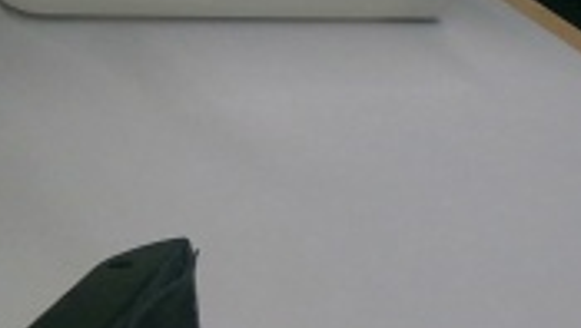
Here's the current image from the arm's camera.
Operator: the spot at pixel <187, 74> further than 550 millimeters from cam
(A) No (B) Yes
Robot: (A) No
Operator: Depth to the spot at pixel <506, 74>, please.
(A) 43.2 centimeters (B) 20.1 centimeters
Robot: (A) 43.2 centimeters
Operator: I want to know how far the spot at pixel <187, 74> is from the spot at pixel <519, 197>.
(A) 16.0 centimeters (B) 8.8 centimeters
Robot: (A) 16.0 centimeters
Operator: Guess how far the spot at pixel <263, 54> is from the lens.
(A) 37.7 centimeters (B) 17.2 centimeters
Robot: (A) 37.7 centimeters
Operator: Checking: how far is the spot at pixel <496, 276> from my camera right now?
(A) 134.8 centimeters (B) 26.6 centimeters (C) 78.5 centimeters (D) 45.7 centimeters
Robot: (B) 26.6 centimeters
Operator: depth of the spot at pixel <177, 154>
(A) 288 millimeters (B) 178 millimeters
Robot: (A) 288 millimeters
